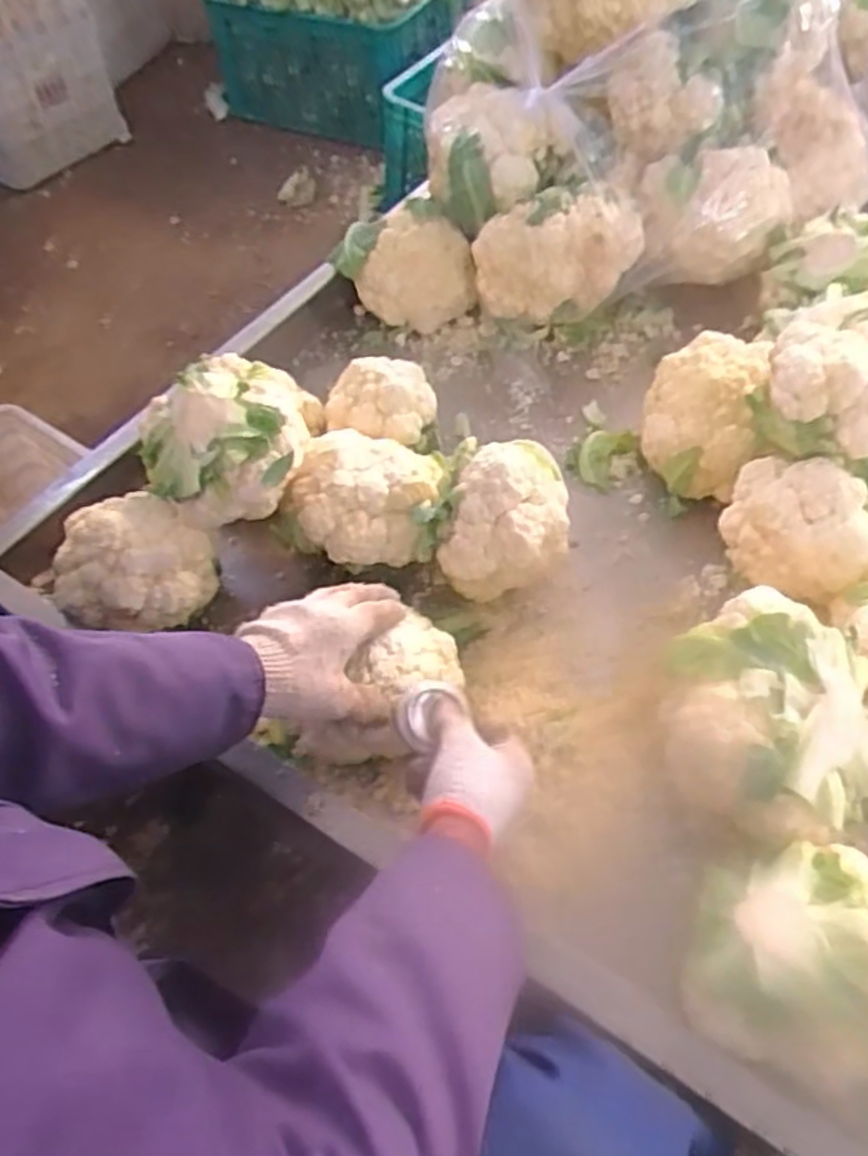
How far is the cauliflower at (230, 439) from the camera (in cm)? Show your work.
Endpoints: (281, 370), (198, 517)
Physical size ≈ 16.1 cm
Apparent size = sqrt((281 - 198)^2 + (517 - 370)^2) = 169 px
Focal length ≈ 850 px
Distance = focal length * physical size / apparent size = 850 * 16.1 / 169 = 81.0 cm
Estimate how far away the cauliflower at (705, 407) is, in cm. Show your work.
Endpoints: (714, 331), (690, 499)
Physical size ≈ 18.3 cm
Apparent size = sqrt((714 - 690)^2 + (499 - 331)^2) = 170 px
Distance = focal length * physical size / apparent size = 850 * 18.3 / 170 = 91.5 cm
